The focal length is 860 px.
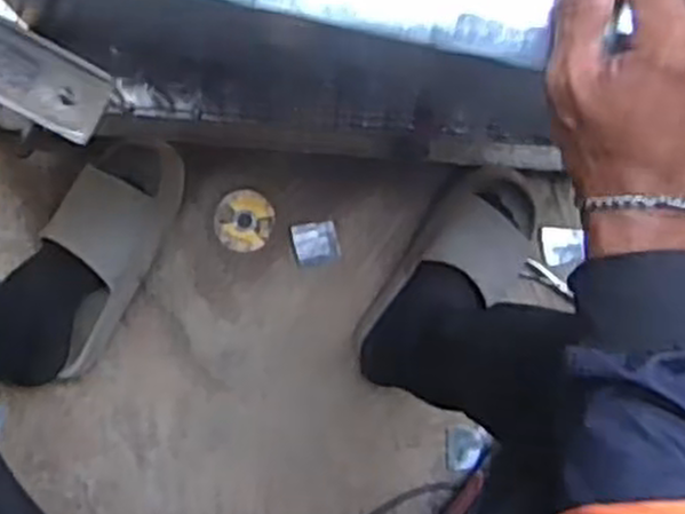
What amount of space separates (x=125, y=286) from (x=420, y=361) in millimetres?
302

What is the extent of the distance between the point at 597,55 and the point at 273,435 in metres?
0.687

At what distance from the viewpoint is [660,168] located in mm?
410

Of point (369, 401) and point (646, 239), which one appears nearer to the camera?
point (646, 239)

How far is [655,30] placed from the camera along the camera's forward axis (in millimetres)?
391

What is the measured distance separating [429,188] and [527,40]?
0.580 m

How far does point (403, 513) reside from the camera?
1027 mm

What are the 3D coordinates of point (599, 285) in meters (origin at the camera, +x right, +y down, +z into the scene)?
(0.121, 0.013, 0.429)

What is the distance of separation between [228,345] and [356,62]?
42.7 centimetres

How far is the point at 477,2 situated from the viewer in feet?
2.207

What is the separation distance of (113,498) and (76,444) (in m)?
0.075

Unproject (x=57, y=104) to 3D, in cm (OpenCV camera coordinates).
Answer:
(-16.7, -8.9, 48.8)

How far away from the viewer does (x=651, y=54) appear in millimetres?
389

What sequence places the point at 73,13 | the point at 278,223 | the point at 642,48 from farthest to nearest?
the point at 278,223
the point at 73,13
the point at 642,48

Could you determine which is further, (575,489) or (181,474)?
(181,474)

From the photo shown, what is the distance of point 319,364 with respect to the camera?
993mm

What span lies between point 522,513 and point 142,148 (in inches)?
20.30

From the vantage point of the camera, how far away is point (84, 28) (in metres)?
0.627

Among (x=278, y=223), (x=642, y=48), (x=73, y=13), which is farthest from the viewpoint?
(x=278, y=223)

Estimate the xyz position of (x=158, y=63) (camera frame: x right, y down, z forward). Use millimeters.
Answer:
(-140, -147, 642)

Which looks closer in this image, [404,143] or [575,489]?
[575,489]

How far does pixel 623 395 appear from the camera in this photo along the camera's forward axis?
416mm

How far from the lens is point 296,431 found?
0.996 metres
